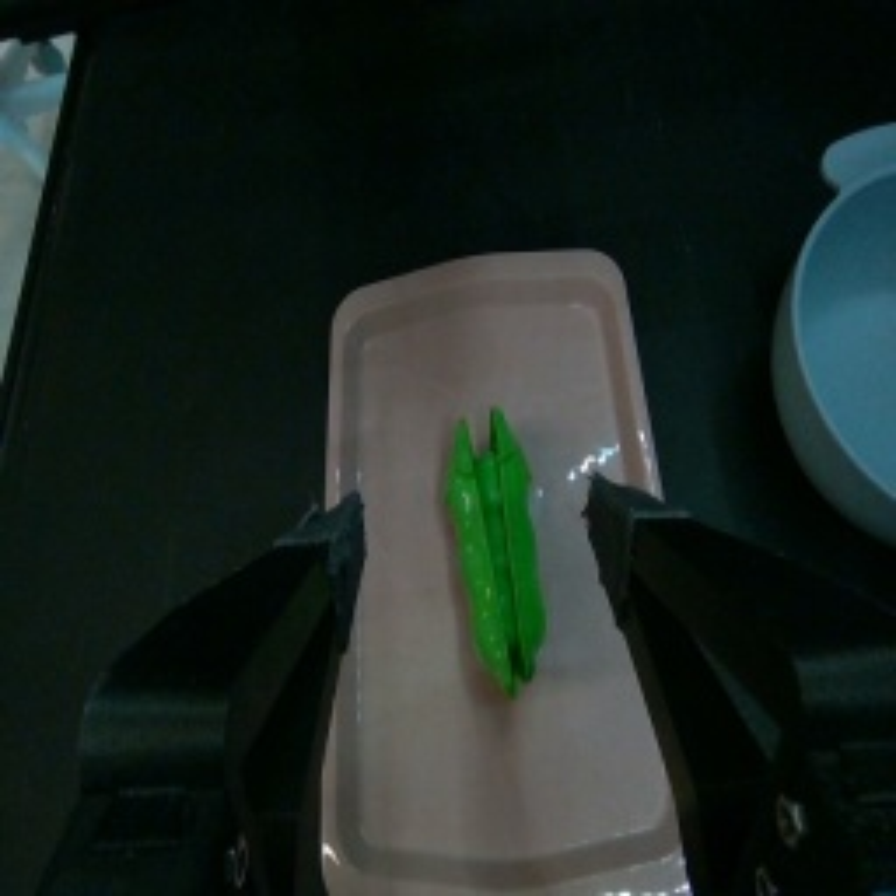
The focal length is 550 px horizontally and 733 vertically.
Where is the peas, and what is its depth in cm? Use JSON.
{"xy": [498, 537], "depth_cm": 22.4}
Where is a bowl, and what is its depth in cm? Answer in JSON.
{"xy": [845, 351], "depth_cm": 24.9}
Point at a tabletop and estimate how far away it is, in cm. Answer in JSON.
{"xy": [208, 211], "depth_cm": 31.9}
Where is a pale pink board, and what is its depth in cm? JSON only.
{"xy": [386, 754], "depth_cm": 21.8}
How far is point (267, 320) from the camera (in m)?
0.288
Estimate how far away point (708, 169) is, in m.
0.293
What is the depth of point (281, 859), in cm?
9.7
